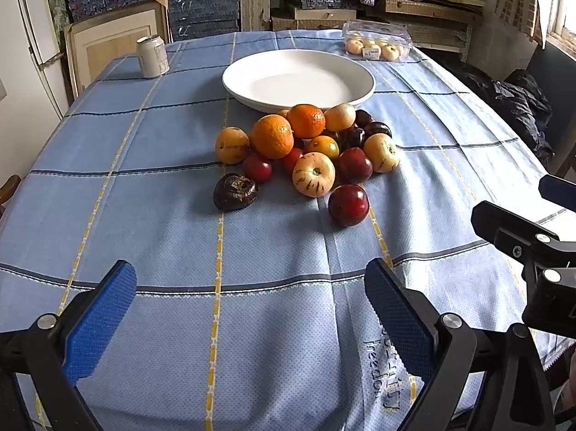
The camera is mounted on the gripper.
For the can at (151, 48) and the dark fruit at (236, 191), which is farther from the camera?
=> The can is the more distant one.
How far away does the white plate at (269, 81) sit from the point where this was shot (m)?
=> About 0.497 m.
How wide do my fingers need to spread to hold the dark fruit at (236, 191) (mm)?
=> Looks like 44 mm.
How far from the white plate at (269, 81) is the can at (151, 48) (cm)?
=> Looks like 26.5 cm.
